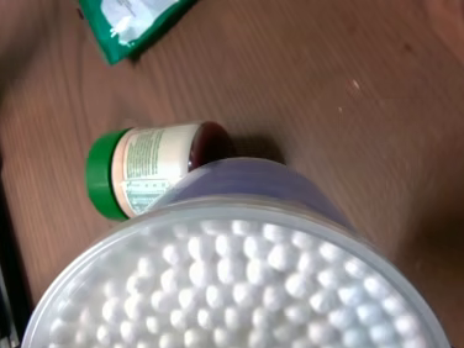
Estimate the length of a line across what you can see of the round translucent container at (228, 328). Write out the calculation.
Actual span ≈ 7.2 cm
Edge pixels: (31, 320), (436, 320)
Apparent span = 436 − 31 = 405 px
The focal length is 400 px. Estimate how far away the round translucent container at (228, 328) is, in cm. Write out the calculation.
Depth = focal length × actual span ÷ apparent span = 400 × 7.2 ÷ 405 = 7.1 cm
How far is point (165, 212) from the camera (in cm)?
6.9
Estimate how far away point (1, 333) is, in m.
0.357
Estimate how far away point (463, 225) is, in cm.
21.7
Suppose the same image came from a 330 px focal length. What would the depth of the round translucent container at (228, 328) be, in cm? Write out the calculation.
Depth = focal length × actual span ÷ apparent span = 330 × 7.2 ÷ 405 = 5.9 cm
